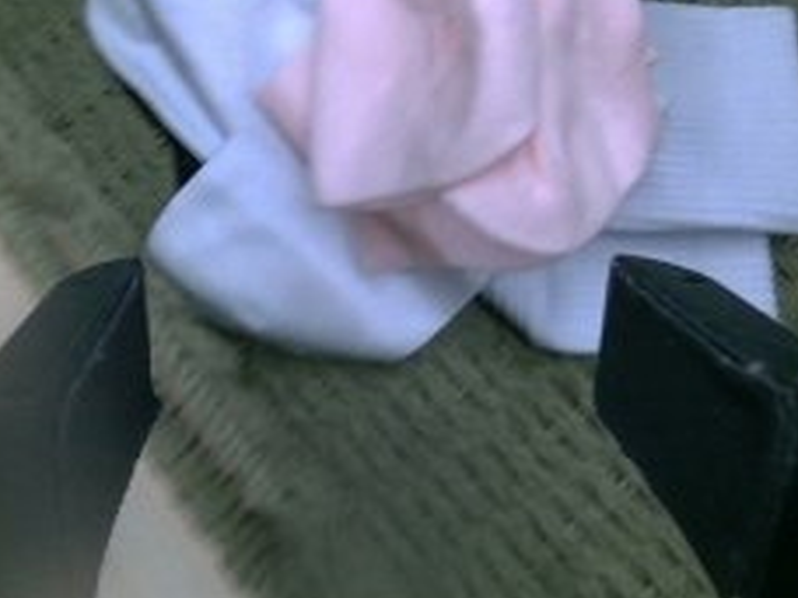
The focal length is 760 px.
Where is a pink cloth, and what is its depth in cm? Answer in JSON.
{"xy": [460, 103], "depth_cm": 18.7}
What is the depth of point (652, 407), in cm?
8.8
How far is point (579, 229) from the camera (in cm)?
18.2
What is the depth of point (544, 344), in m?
0.218
